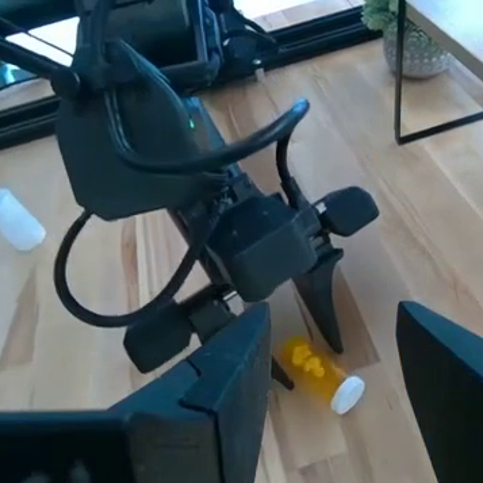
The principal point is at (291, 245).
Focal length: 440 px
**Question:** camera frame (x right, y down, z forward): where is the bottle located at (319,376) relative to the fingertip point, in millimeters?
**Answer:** (4, 76, 202)

